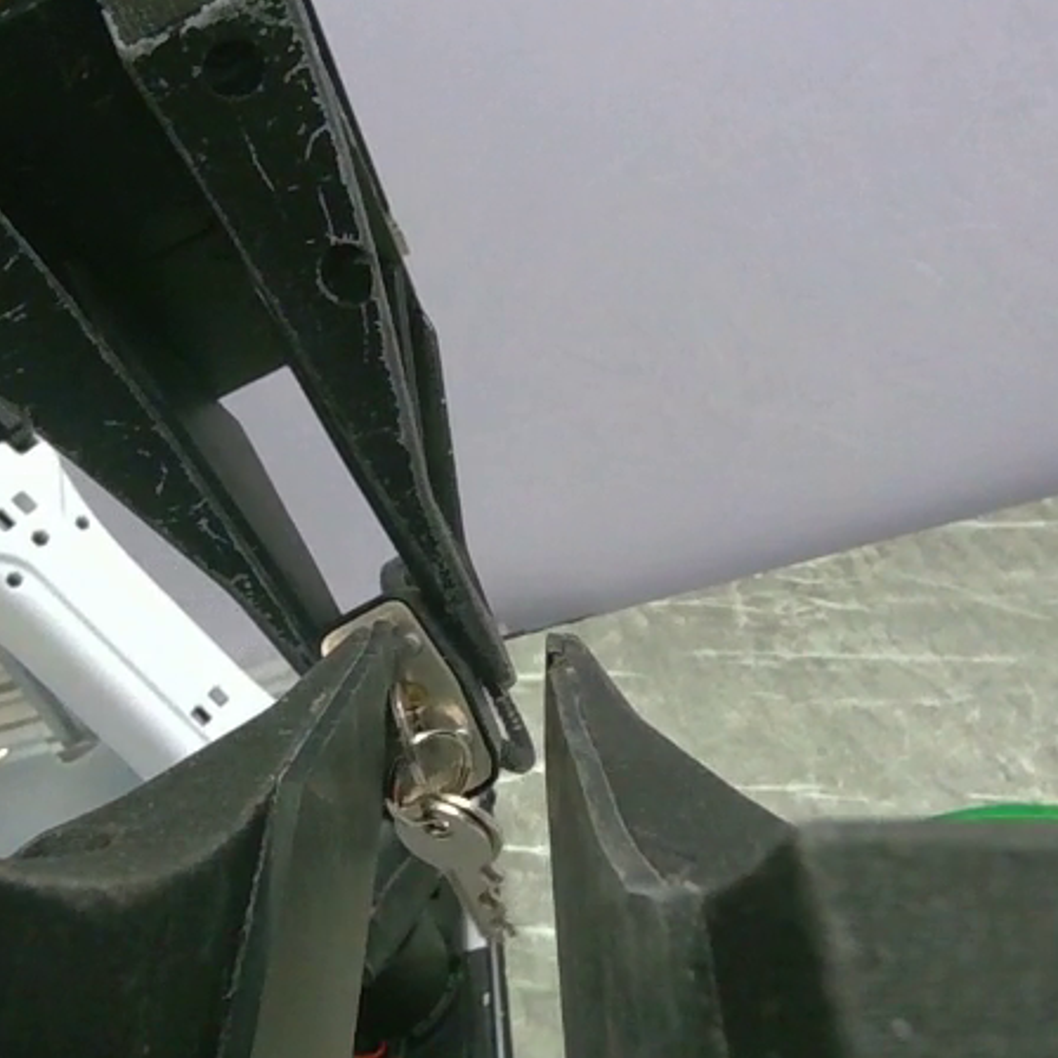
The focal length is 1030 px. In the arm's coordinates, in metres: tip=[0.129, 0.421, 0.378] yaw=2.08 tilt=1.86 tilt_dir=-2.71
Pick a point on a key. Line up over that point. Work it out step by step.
Key: at (447, 832)
Going straight down, the gripper lands at: (499, 745)
Gap right in the image ≈ -0.011 m
Gap up in the image ≈ -0.008 m
Image right, in the arm's axes = (cos(yaw), sin(yaw)) = (cos(2.08), sin(2.08)) = (-0.487, 0.873)
Image up, in the arm's axes = (-sin(yaw), cos(yaw)) = (-0.873, -0.487)
Move = gap right × image right + gap up × image up = -0.011 × (-0.487, 0.873) + (-0.008) × (-0.873, -0.487) = (0.012, -0.006) m
Target = tip + move = (0.129, 0.421) + (0.012, -0.006) = (0.141, 0.415) m
Distance to move = √(0.012² + (-0.006)²) = 0.013 m
Lined up to begin with (within 0.02 m)? 0.013 < 0.02, so yes
